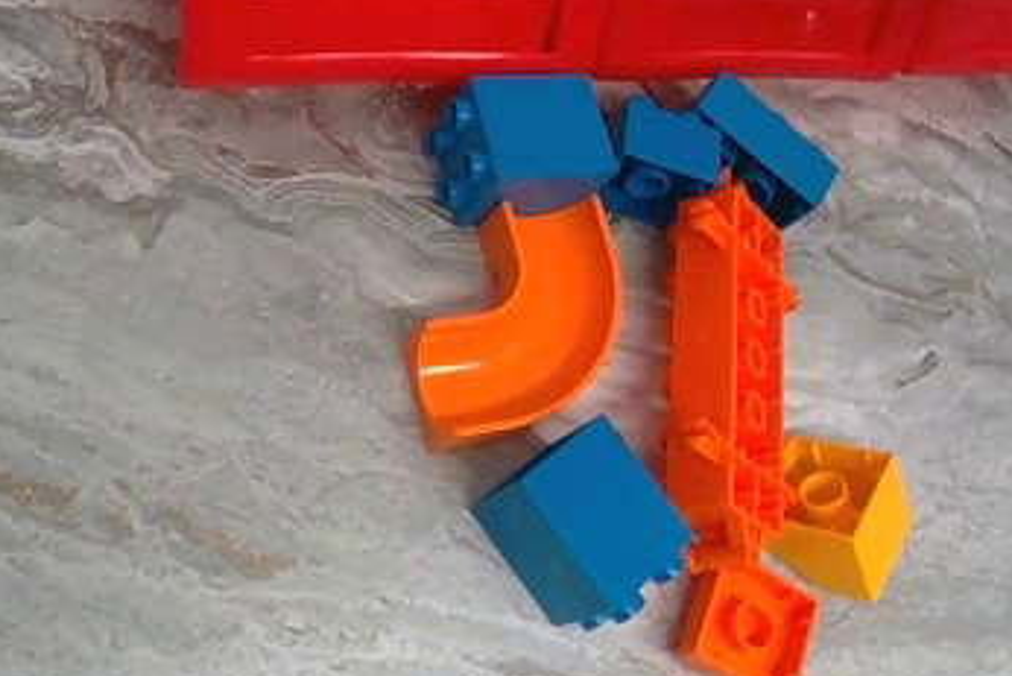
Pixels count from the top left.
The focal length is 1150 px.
(1) Does the blue cube located at [580, 522] have a width above 10 cm?
Options: No | Yes
Solution: No
(2) Given that the blue cube located at [580, 522] won't move, must the small orange square go left or right to reach it?
Options: left | right
Solution: left
(3) As seen in the frame, should the small orange square be carried up or down to reach the yellow hollow brick located at [840, 516]?
Options: down | up
Solution: up
(4) in the image, relative to the blue cube located at [580, 522], is the long orange plate located at [732, 355] left or right?
Options: left | right
Solution: right
